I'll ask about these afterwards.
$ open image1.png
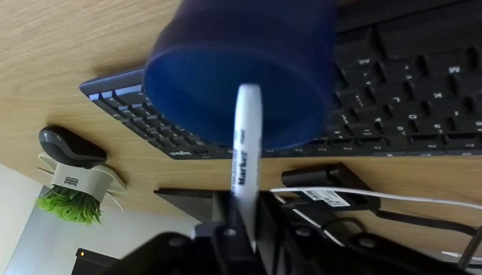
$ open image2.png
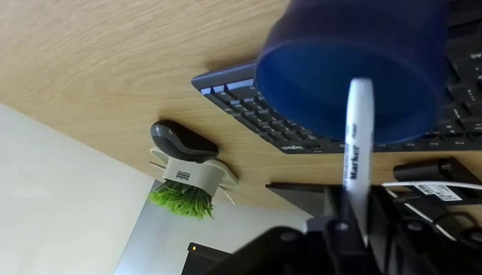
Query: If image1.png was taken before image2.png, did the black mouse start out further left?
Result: Yes
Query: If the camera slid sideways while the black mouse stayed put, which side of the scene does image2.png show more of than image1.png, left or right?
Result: Left
